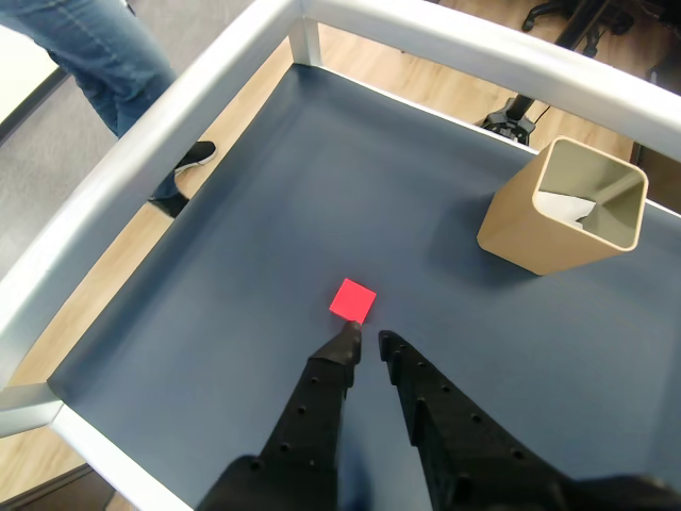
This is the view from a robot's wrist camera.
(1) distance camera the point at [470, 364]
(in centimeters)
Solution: 19.1 centimetres
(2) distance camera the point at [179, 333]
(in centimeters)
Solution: 19.8 centimetres
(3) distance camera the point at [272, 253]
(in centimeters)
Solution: 21.7 centimetres
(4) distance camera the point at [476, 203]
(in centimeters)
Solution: 22.7 centimetres
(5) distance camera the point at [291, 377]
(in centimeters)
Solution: 19.0 centimetres
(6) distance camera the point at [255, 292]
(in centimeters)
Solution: 20.8 centimetres
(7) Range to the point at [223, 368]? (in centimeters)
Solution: 19.2 centimetres
